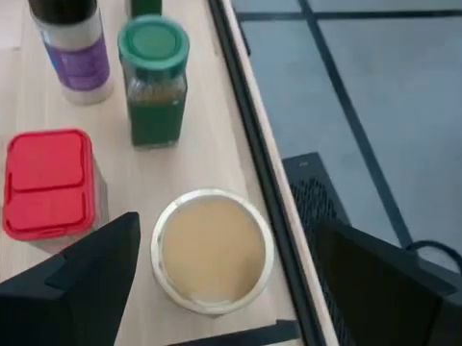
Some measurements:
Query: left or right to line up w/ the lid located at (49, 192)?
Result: Left
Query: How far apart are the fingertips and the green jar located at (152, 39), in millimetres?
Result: 139 mm
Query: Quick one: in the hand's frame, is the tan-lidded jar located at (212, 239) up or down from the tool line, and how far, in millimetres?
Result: Down 23 mm
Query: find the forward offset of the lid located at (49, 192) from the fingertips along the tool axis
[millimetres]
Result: 63 mm
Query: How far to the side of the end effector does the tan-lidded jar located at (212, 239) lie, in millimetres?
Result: Left 4 mm
